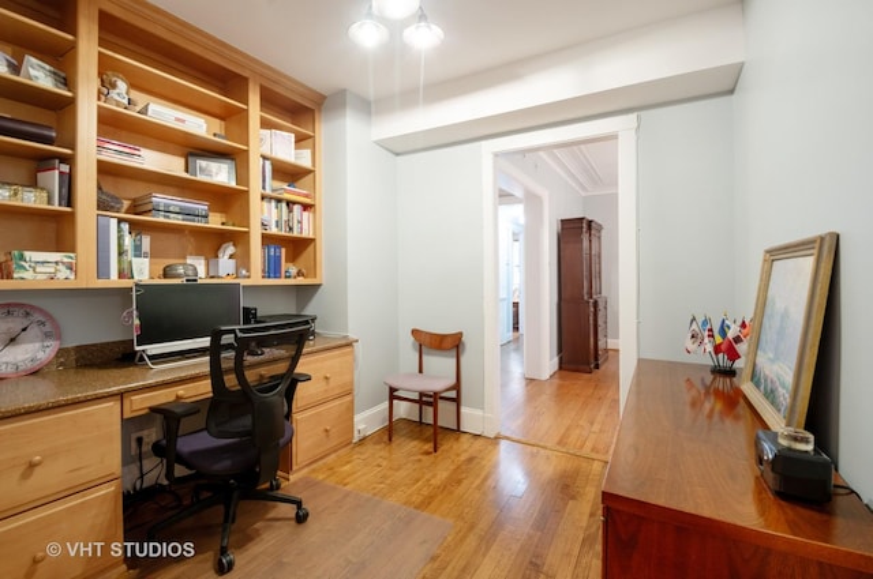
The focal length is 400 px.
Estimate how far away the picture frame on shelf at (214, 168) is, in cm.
247.5
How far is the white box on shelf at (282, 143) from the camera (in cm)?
284.2
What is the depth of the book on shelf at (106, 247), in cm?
196.9
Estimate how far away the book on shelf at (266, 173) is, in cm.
270.3
